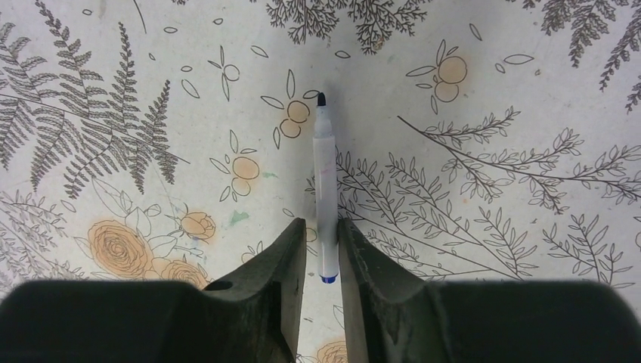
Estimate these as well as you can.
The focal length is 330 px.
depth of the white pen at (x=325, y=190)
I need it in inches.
Around 5.5 in.
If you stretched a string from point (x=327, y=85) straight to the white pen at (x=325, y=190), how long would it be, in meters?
Around 0.043 m.
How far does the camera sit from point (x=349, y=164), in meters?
Around 0.140 m.
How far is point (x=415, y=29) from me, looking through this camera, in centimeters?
Around 11.6 cm.
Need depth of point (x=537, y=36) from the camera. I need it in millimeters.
Around 110 mm.
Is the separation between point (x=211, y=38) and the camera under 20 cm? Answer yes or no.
Yes.
